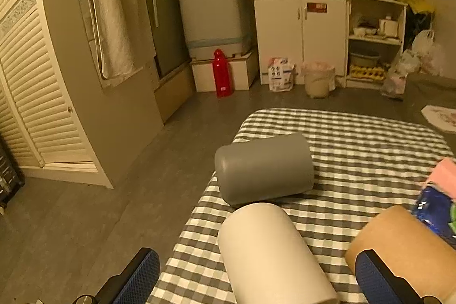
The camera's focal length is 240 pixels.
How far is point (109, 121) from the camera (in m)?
1.028
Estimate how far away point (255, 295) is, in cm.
14.5
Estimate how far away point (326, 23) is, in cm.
146.9
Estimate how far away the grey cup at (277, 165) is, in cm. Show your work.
True span ~ 10.1 cm
Edges: (217, 178), (312, 159)
Span in the image = sqrt((312 - 217)**2 + (178 - 159)**2) = 97 px
Depth = focal length * true span / span in the image = 240 * 10.1 / 97 = 25.0 cm
